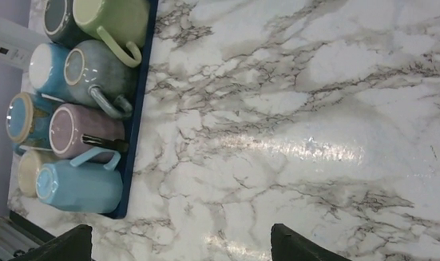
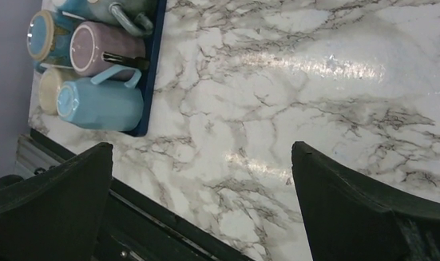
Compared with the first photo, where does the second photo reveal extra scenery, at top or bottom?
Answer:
bottom
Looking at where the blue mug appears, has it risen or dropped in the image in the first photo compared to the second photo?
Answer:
dropped
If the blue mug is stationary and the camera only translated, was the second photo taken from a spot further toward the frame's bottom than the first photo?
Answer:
yes
